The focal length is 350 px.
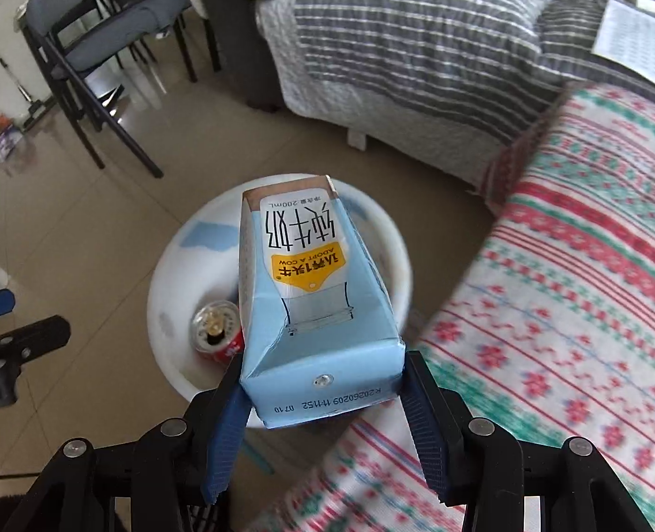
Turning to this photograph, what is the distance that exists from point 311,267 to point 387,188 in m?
0.635

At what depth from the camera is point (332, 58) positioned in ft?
1.822

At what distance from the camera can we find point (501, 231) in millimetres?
199

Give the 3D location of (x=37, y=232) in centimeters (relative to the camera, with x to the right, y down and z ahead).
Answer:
(-104.5, -12.5, 93.3)

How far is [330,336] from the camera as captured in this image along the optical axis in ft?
0.279

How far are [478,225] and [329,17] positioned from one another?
0.456 metres

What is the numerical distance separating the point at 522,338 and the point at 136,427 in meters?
0.616

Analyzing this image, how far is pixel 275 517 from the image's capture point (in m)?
0.142

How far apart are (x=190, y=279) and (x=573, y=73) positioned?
0.439m

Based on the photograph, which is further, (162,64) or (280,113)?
(162,64)

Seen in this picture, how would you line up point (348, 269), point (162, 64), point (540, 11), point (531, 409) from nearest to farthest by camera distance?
point (348, 269)
point (531, 409)
point (540, 11)
point (162, 64)

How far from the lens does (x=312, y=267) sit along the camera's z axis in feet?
0.321

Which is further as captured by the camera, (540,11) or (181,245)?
(540,11)

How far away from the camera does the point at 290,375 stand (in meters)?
0.082

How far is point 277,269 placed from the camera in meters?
0.098

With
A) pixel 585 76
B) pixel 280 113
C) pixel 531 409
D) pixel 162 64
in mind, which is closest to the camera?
pixel 531 409

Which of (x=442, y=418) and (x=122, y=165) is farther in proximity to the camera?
(x=122, y=165)

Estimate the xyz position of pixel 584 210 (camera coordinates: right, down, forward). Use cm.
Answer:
(17.1, -3.8, 18.5)

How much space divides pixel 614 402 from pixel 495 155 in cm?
44.9

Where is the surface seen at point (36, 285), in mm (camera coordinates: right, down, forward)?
(-867, 55, 774)

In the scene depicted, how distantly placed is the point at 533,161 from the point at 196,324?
0.291 meters

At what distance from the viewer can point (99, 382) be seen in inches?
22.35

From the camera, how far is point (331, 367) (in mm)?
83
